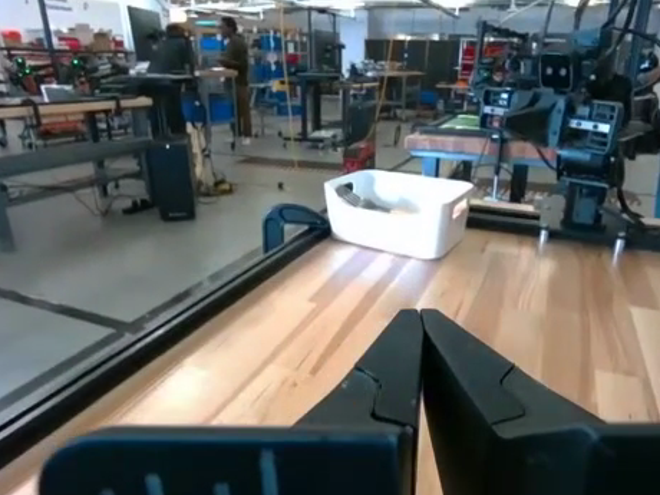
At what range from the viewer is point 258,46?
4.936 m

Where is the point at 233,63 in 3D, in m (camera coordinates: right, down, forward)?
(-0.952, -1.837, 4.777)

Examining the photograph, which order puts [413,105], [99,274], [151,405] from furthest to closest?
[413,105], [99,274], [151,405]

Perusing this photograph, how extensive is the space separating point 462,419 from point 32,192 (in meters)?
4.354

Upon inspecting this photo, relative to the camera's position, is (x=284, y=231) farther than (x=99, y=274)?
No

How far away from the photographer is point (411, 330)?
0.293 feet

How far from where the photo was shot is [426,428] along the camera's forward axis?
88mm

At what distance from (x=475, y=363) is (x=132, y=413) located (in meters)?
0.354

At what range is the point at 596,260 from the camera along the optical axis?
0.608 meters

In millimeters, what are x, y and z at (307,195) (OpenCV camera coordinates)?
(-190, -473, 4323)

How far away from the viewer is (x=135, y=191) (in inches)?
168.15

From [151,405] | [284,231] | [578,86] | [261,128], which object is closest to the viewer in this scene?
[151,405]

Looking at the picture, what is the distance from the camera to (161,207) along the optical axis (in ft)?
12.132

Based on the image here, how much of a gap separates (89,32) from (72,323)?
330.9cm

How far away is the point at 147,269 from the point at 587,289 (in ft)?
8.957

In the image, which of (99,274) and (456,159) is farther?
(99,274)

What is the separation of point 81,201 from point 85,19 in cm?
169.4

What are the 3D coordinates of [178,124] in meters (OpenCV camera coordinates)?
(-1.229, -1.015, 3.973)

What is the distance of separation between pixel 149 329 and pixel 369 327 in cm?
20.6

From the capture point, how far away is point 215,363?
16.61 inches

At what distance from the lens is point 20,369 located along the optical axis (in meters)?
1.969

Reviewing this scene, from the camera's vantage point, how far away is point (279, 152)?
537.5cm

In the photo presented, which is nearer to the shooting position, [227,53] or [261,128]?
[227,53]
